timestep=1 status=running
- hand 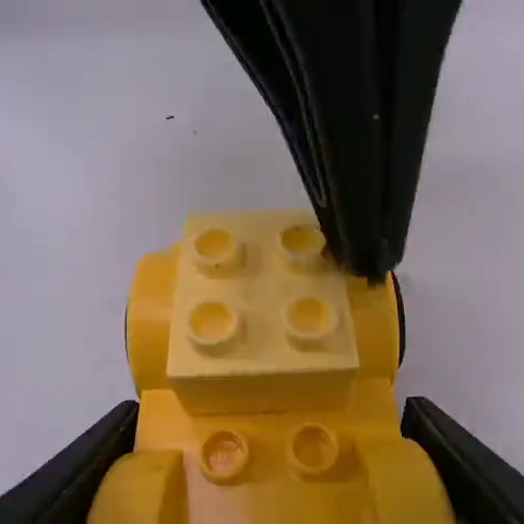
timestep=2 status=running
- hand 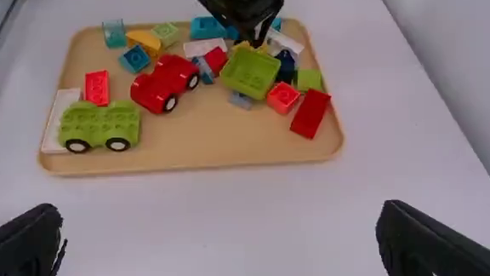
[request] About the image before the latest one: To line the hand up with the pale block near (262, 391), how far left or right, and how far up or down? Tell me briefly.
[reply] 0.003 m to the left and 0.022 m up.
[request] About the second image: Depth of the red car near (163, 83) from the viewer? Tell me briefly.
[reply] I'd estimate 0.449 m.
